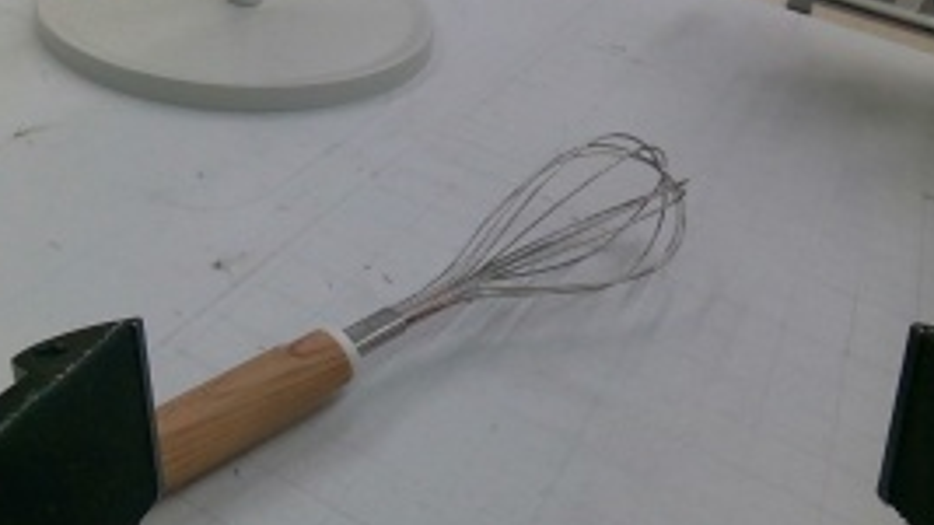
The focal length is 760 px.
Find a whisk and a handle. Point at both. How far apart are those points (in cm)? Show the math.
Whisk: at (582, 232), depth ≈ 31.5 cm
Handle: at (278, 390), depth ≈ 20.4 cm
Difference in the image plane ≈ 11.5 cm
Depth difference = 31.5 - 20.4 = 11.1 cm
Distance = sqrt(difference in the image plane^2 + depth difference^2) = sqrt(11.5^2 + 11.1^2) = 16.0 cm
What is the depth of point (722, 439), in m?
0.24
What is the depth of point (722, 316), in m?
0.29
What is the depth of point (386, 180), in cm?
32.4
